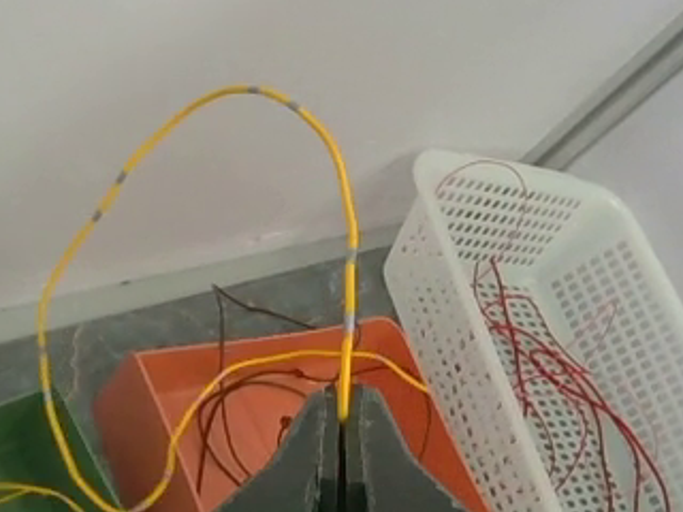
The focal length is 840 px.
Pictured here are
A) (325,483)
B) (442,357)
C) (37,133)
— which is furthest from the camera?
(442,357)

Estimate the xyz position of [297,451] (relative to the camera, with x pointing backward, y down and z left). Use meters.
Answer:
(-0.108, 0.026, 0.006)

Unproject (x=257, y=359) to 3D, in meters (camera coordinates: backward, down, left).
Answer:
(-0.507, 0.063, 0.051)

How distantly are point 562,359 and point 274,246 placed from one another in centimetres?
27.9

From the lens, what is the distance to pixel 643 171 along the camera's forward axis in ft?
2.389

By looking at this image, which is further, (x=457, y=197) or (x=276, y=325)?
(x=457, y=197)

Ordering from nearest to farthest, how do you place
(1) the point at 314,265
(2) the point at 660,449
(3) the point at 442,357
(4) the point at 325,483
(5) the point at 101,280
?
(4) the point at 325,483 → (5) the point at 101,280 → (3) the point at 442,357 → (1) the point at 314,265 → (2) the point at 660,449

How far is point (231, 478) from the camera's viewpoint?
487mm

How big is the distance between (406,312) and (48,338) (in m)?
0.260

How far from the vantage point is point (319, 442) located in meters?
0.112

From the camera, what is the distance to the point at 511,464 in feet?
1.648

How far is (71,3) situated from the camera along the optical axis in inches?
12.23

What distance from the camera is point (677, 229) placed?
71.5 cm

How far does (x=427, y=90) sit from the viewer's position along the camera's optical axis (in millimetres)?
535

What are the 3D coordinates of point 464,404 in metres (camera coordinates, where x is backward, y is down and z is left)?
(-0.545, 0.098, -0.081)

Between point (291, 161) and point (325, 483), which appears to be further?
point (291, 161)

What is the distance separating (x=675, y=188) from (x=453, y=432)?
31.0cm

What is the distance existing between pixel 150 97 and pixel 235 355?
6.61 inches

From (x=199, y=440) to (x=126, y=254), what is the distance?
12.2 cm

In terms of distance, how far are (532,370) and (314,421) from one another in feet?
1.981

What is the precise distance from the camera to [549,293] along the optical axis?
766mm

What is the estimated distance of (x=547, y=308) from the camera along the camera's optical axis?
761mm

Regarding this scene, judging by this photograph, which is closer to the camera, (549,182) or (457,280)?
(457,280)
